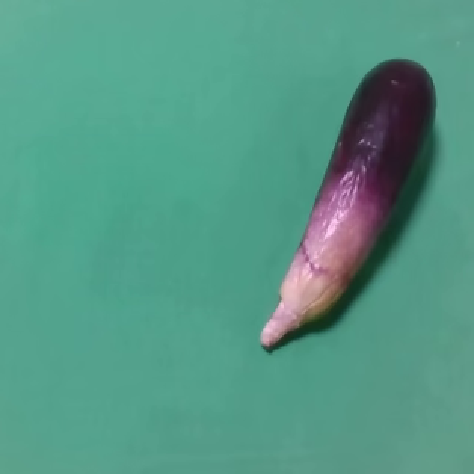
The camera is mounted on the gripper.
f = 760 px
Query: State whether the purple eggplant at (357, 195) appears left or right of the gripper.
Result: Right
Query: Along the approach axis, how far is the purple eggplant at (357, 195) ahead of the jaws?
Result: 22.2 cm
